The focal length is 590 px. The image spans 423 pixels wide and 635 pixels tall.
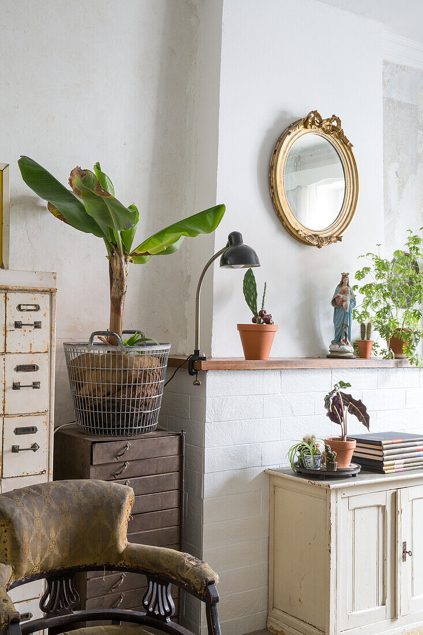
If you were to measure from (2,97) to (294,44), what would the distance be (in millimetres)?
1548

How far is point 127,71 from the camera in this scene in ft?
9.09

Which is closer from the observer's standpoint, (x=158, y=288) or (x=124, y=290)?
(x=124, y=290)

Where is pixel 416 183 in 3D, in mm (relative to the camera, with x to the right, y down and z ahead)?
(1360, -884, 3906)

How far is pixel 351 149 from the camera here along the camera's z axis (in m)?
3.29

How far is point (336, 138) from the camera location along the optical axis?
10.6ft

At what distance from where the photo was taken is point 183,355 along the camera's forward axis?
9.37 ft

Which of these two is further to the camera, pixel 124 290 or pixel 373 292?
pixel 373 292

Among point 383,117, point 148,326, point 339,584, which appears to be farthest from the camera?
point 383,117

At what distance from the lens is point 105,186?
2.35 m

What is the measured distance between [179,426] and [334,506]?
2.54 feet

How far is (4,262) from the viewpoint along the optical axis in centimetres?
222

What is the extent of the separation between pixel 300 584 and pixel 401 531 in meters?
0.50

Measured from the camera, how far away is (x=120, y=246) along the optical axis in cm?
234

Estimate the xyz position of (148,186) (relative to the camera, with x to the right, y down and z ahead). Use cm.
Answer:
(-31, -63, 284)

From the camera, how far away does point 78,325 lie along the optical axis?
2.63 metres

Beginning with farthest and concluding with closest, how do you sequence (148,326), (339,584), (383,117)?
(383,117), (148,326), (339,584)

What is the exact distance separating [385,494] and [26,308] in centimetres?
170

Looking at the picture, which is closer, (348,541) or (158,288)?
(348,541)

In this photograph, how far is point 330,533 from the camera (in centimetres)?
238

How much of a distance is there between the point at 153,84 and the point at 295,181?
2.81 feet

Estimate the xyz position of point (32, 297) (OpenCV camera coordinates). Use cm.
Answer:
(-62, -7, 205)

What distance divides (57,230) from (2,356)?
774 mm
